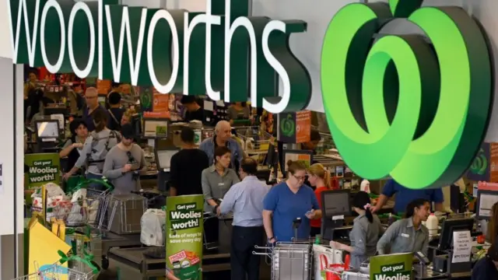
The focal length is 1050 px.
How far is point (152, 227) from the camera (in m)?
9.609
